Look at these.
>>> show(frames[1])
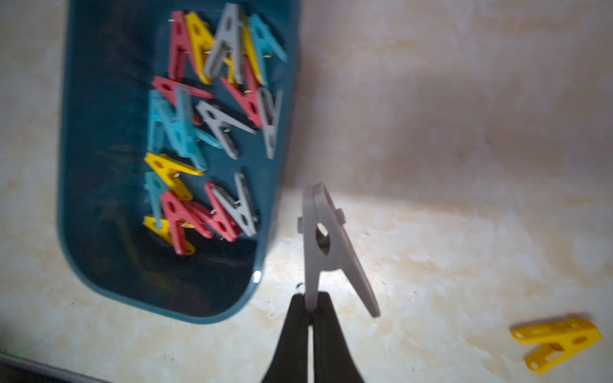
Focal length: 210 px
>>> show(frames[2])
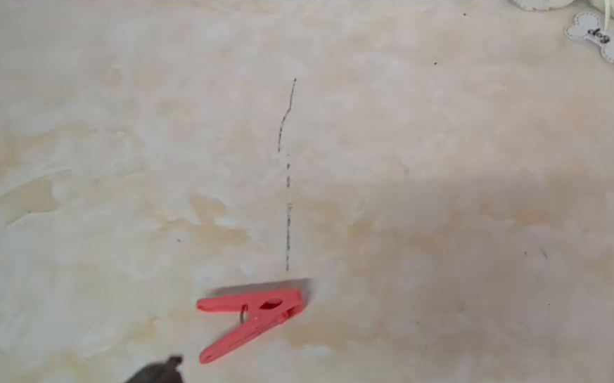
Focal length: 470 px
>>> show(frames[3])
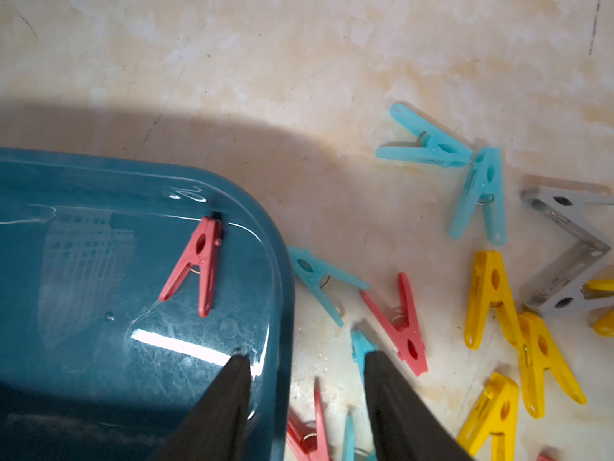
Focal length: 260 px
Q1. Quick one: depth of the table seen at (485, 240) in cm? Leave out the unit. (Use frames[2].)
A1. 28.8

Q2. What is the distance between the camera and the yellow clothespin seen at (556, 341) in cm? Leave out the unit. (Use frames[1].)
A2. 17.2

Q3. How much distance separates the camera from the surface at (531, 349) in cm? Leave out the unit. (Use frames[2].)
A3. 25.3

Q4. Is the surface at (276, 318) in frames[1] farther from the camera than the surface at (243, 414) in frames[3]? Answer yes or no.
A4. Yes.

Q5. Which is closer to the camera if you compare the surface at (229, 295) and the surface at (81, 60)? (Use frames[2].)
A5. surface at (229, 295)

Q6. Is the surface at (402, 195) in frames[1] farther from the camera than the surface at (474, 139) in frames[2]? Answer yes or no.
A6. No.

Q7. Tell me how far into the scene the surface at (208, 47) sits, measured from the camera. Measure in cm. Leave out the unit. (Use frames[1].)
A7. 19.8

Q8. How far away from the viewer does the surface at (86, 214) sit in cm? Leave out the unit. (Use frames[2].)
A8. 33.9

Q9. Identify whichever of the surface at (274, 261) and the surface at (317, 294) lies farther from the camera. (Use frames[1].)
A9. surface at (274, 261)

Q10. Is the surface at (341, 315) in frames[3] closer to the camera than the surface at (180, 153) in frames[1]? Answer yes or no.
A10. Yes.

